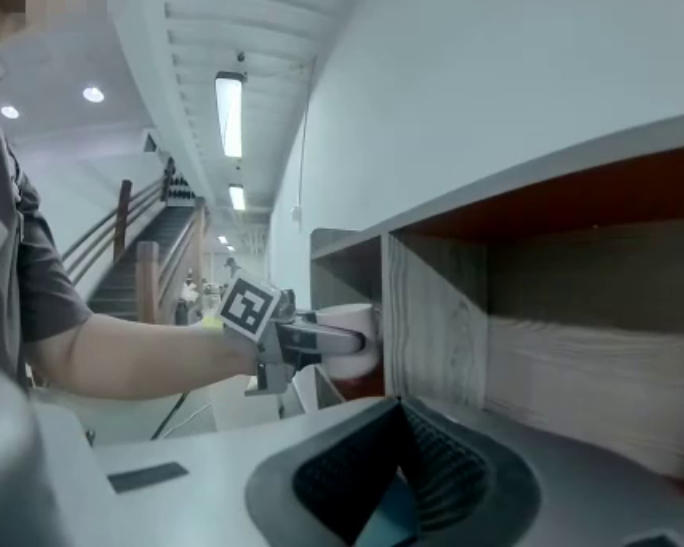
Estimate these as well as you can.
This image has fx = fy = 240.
Can you tell how much farther the camera is from point <336, 63> than from the cup @ <349, 365>?
=> 689 mm
Does point <381, 183> appear deeper in the image than point <524, 405>?
=> yep
Report the depth value at point <355, 330>.
=> 307 mm
What's the depth of point <556, 125> in this frame?
=> 171 mm
is point <261, 119> behind point <579, 248> depth-wise
=> yep
how far is it the cup @ <349, 365> to point <261, 119>
=> 2850 mm
Now find how far point <381, 183> is from point <579, 248>.
=> 455 mm
